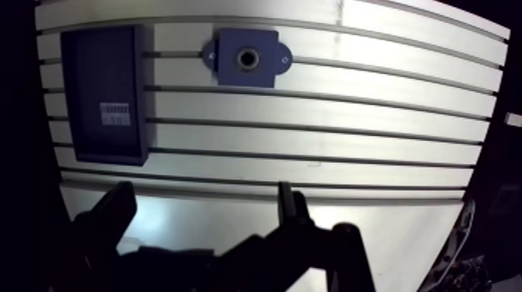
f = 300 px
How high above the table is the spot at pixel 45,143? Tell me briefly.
Its height is 0.7 inches.
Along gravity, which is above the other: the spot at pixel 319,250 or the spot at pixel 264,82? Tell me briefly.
The spot at pixel 319,250 is higher.
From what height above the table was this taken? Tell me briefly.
It's 16.0 inches up.
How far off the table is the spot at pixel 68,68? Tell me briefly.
It's 0.9 inches up.
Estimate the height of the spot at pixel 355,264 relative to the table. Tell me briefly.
Its height is 13.3 inches.
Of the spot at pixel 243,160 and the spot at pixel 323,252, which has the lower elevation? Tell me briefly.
It's the spot at pixel 243,160.
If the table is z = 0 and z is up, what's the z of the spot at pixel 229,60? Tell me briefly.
It's 1.0 inches up.
